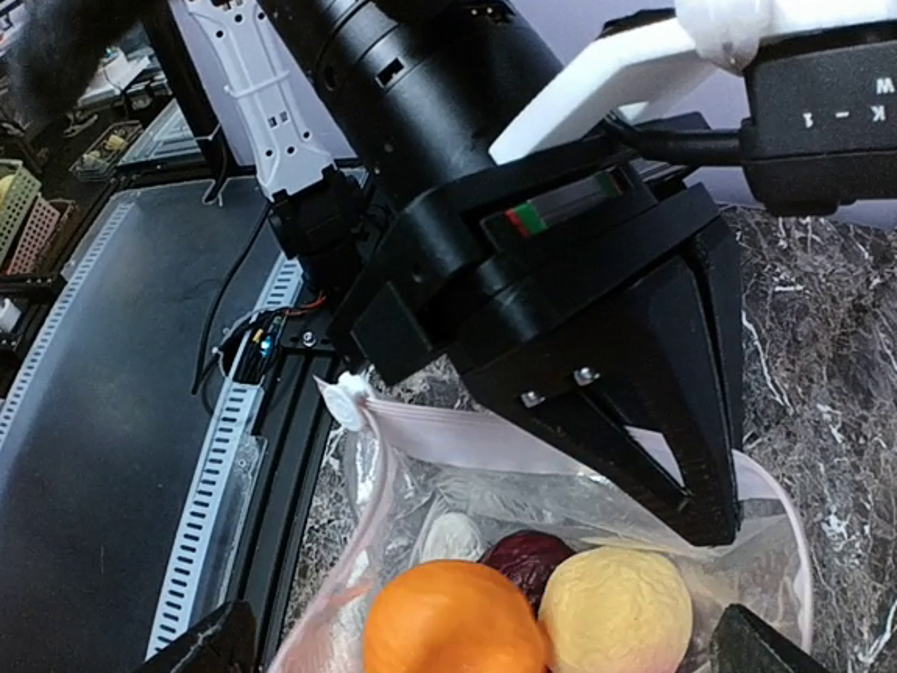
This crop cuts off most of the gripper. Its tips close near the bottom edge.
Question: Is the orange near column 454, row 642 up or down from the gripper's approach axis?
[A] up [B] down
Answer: [B]

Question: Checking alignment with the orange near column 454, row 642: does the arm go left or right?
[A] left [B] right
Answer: [A]

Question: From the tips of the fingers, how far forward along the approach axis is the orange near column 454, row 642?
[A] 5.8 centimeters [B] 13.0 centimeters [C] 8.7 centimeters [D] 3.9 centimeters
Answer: [A]

